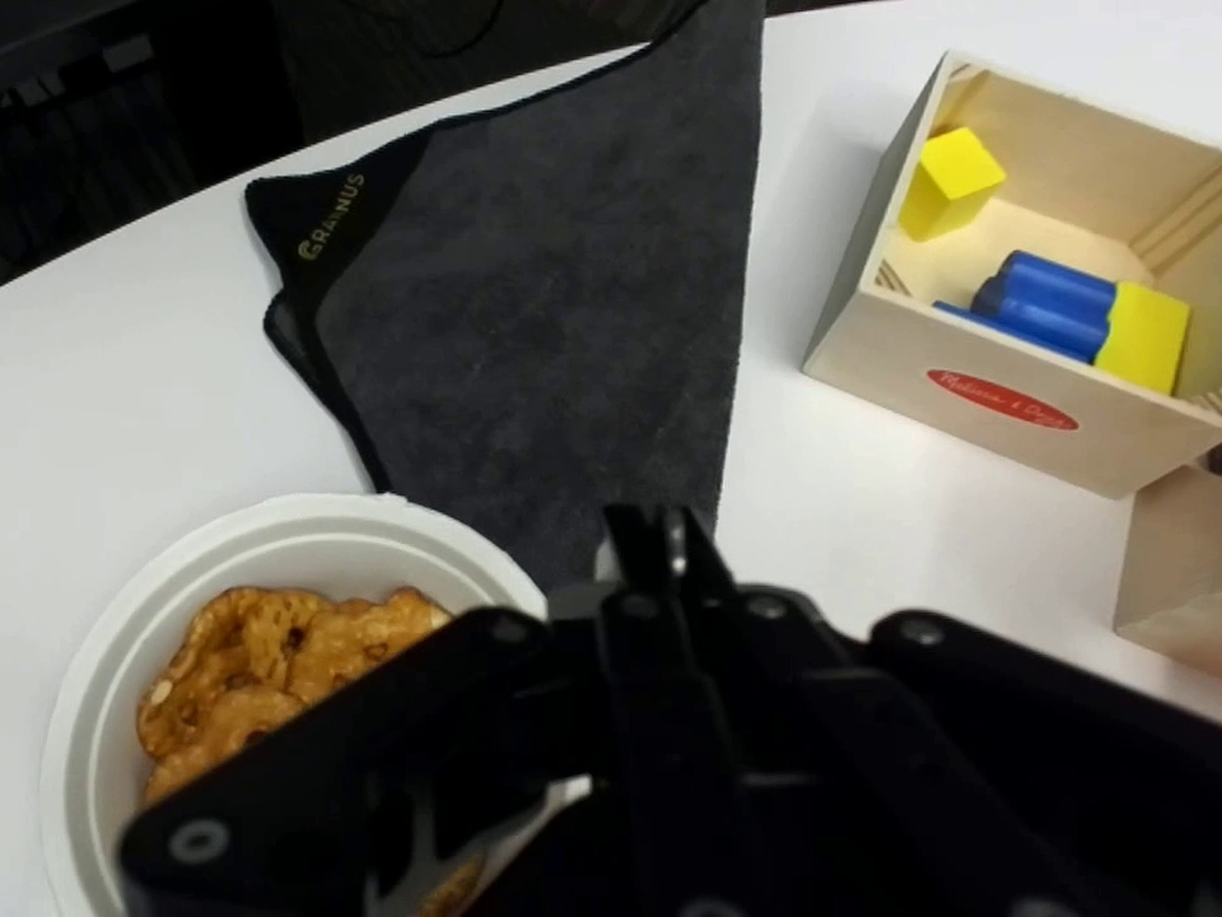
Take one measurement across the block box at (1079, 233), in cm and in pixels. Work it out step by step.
True span: about 14.4 cm
Edges: (998, 452), (1124, 115)
Apparent span = sqrt((1124 - 998)^2 + (452 - 115)^2) = 360 px
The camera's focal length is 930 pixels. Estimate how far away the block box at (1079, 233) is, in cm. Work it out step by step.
Distance = focal length * true span / apparent span = 930 * 14.4 / 360 = 37.2 cm
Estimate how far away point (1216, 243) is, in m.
0.371
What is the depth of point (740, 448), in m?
0.371
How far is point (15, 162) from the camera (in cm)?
134.1
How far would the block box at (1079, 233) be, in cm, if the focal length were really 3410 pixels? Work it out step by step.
Distance = focal length * true span / apparent span = 3410 * 14.4 / 360 = 136.4 cm
